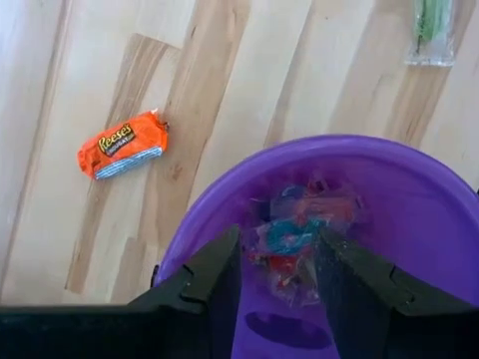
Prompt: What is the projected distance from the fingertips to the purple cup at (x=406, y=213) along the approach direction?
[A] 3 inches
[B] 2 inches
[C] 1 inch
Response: A

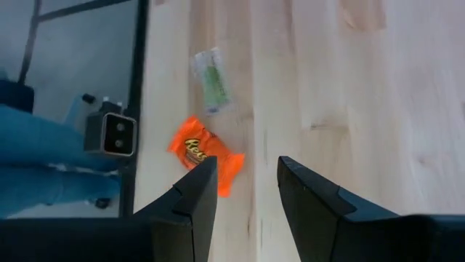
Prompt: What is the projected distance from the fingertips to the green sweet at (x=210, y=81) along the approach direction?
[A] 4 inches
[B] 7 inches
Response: B

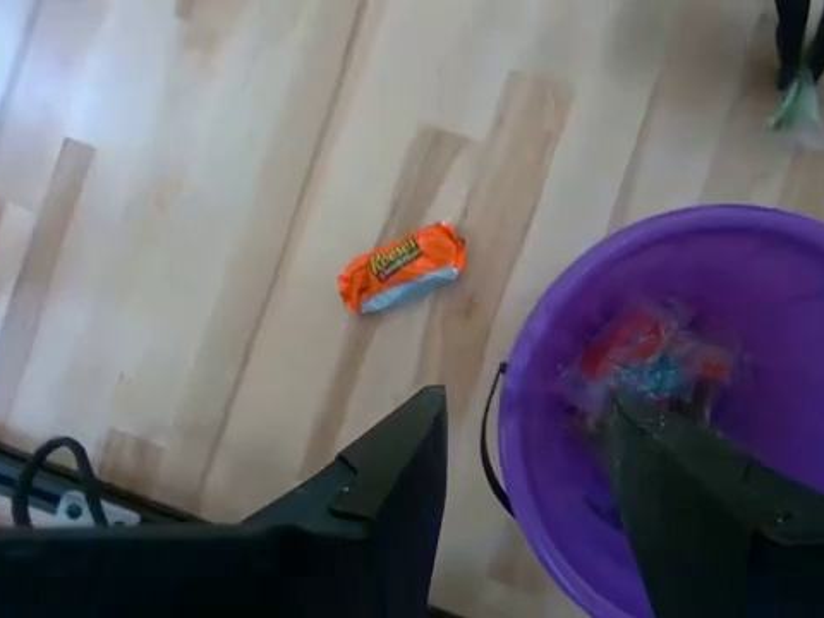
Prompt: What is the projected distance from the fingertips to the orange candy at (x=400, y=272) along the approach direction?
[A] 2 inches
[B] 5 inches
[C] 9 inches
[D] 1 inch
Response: C

